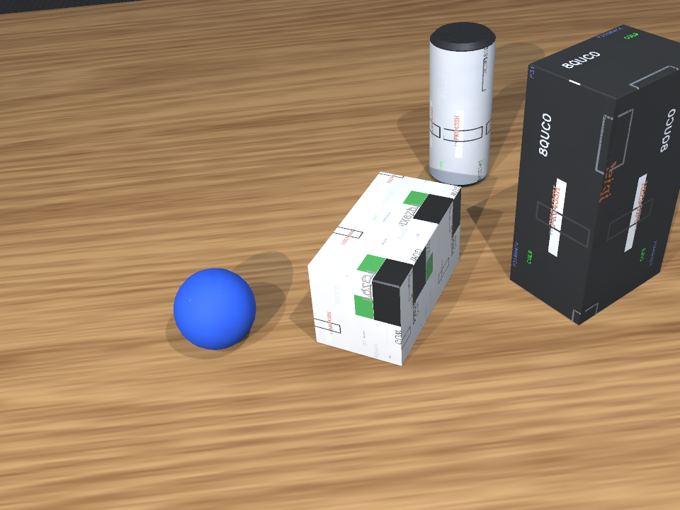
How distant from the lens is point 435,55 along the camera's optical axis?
624mm

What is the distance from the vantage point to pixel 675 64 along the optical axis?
0.46m

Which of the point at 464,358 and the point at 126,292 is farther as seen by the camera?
the point at 126,292

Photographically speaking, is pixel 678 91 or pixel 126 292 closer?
pixel 678 91

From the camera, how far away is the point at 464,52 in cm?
60.8

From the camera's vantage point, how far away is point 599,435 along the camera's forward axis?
1.528ft

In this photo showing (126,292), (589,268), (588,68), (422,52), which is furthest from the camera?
(422,52)

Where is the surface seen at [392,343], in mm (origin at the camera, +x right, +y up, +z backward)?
(35, -58, -511)

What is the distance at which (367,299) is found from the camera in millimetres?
497

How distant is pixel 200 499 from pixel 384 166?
1.237ft

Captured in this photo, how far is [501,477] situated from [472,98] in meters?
0.32

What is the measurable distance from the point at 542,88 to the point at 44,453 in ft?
1.26

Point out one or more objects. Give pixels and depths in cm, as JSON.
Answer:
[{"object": "can", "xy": [460, 102], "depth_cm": 63.5}]

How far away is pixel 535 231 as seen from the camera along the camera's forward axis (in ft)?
1.76

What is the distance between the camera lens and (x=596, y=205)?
18.88 inches

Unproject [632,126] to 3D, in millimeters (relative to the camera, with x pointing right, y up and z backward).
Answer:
(174, 76, -458)

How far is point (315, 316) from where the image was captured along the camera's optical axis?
53.0 cm

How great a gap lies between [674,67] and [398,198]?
19.7 cm
